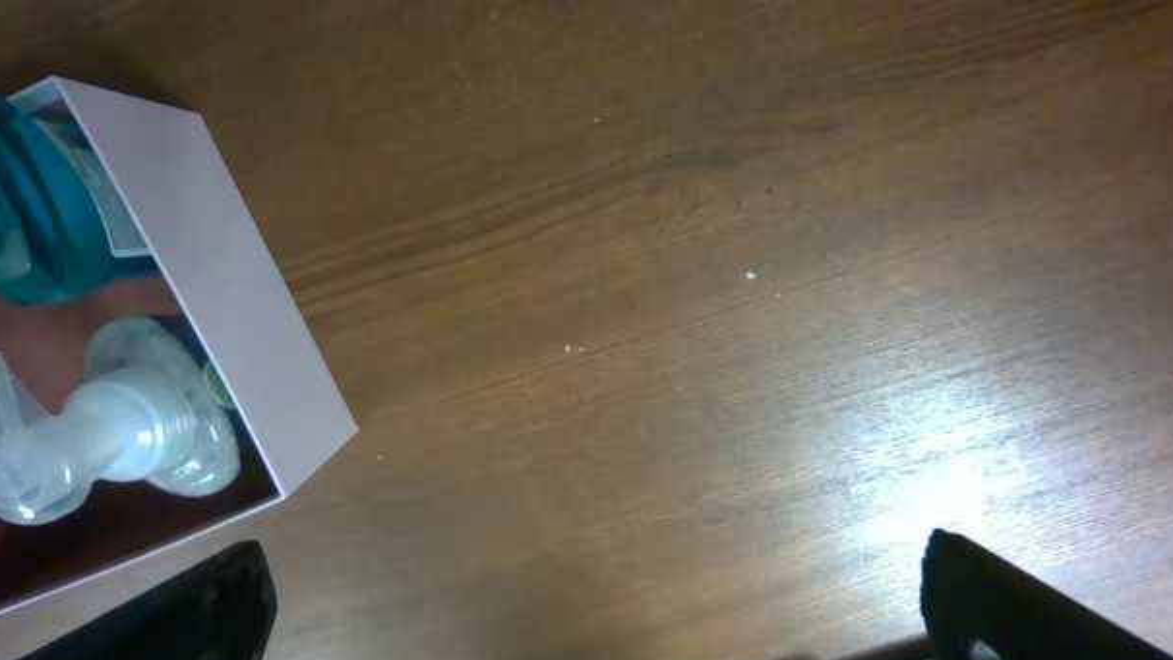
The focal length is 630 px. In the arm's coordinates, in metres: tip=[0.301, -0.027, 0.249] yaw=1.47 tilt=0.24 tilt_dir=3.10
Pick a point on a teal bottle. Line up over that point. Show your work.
Teal bottle: at (51, 242)
Where the gripper would land: (582, 321)
Error right in the image ~ -0.191 m
Error up in the image ~ 0.045 m
Image right, in the arm's axes = (cos(yaw), sin(yaw)) = (cos(1.47), sin(1.47)) = (0.101, 0.995)
Image up, in the arm's axes = (-sin(yaw), cos(yaw)) = (-0.995, 0.101)
Move = error right * image right + error up * image up = -0.191 * (0.101, 0.995) + 0.045 * (-0.995, 0.101) = (-0.064, -0.185) m
New position = tip + move = (0.301, -0.027) + (-0.064, -0.185) = (0.237, -0.212) m
Distance to move = sqrt((-0.064)**2 + (-0.185)**2) = 0.196 m
Lined up already (within 0.02 m)? 0.196 >= 0.02, so no
